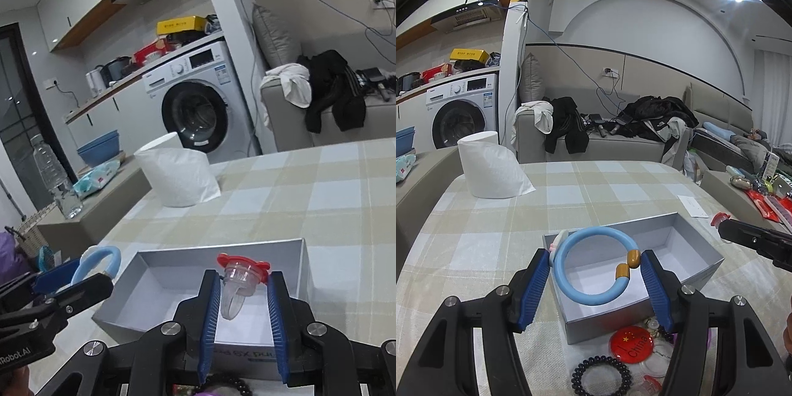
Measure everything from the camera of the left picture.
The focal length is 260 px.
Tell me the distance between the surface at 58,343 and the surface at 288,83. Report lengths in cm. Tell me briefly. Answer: It comes to 116.1 cm.
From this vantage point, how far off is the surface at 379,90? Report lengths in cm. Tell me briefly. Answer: That's 88.8 cm.
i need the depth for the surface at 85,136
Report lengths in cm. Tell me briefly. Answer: 220.2 cm or so.
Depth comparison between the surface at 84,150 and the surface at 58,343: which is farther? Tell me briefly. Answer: Farther: the surface at 84,150
